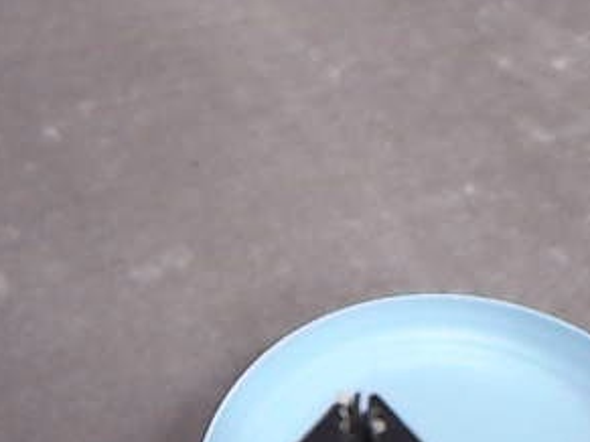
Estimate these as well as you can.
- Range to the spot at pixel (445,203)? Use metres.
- 0.516m
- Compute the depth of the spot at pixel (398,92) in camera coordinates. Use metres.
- 0.603m
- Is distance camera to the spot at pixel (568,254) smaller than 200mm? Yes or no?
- No
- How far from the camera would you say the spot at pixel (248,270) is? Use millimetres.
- 472mm
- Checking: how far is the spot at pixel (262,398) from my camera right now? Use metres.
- 0.387m
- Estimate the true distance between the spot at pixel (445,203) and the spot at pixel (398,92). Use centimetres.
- 11.6cm
